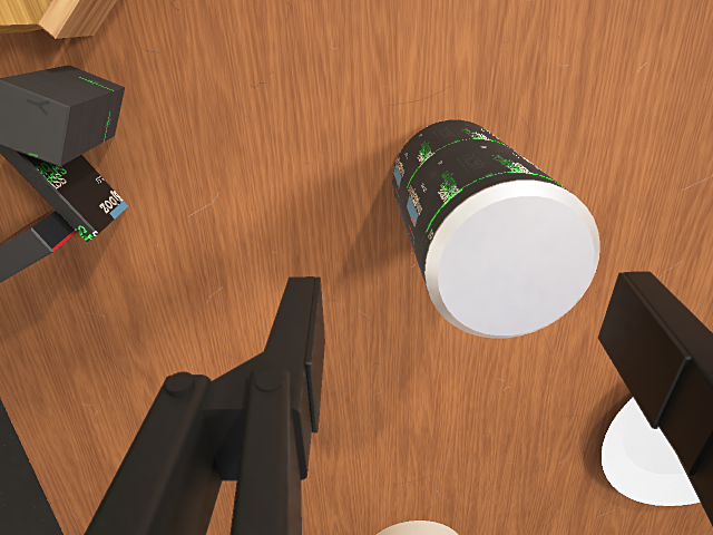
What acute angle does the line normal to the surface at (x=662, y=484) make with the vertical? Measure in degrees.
25 degrees

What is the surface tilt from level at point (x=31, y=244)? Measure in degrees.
0 degrees

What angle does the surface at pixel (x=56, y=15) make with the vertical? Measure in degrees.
90 degrees

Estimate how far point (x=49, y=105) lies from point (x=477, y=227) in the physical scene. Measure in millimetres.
180 mm

